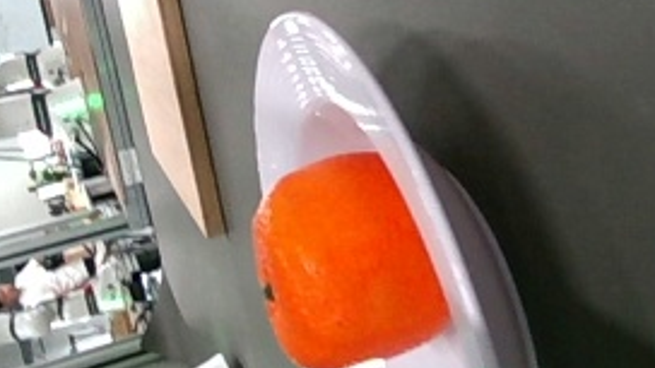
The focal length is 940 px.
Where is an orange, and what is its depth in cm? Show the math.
Location: (345, 270)
Endpoints: (306, 166), (376, 358)
Size in the image = √((376 - 306)² + (358 - 166)²) = 204 px
True size ≈ 6.1 cm
Distance from the camera = focal length × true size / size in the image = 940 × 6.1 / 204 = 28.1 cm
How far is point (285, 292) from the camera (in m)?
0.274
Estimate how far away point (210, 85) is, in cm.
66.7
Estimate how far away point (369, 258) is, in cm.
26.4
